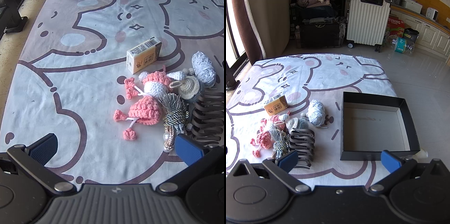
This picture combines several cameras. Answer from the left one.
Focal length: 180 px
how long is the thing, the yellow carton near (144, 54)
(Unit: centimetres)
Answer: About 8.3 cm
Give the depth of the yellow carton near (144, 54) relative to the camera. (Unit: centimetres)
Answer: About 32.9 cm
